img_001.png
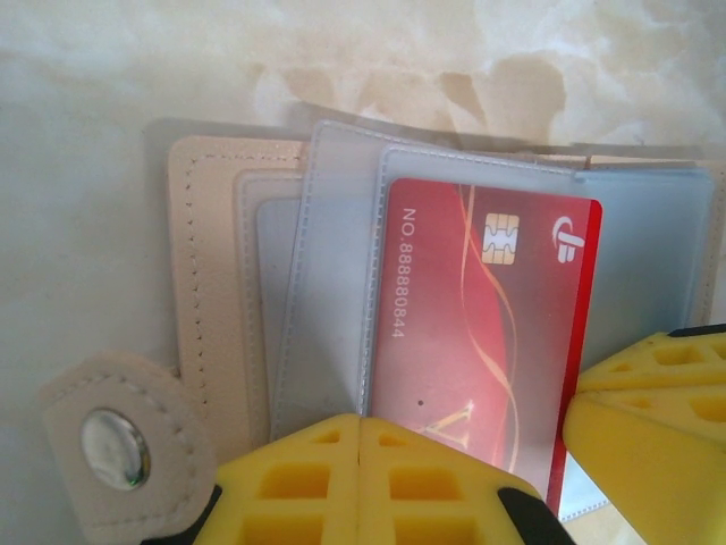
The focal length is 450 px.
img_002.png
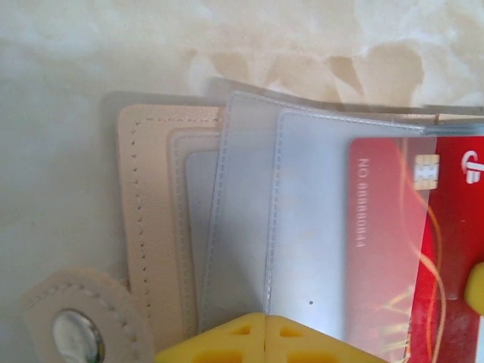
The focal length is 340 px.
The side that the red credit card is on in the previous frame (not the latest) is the right.
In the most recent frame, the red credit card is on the right.
